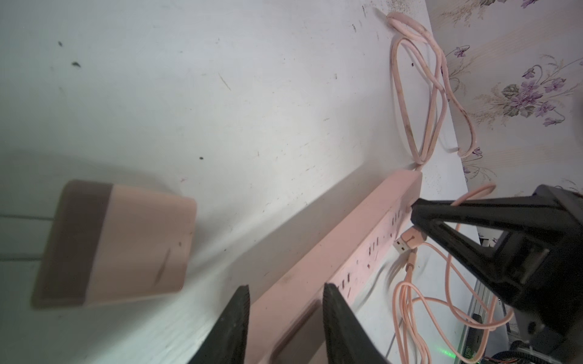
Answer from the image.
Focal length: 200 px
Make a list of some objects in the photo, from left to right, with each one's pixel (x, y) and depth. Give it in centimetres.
pink plug adapter: [107, 243]; 7.4 cm
pink power strip: [346, 257]; 13.3 cm

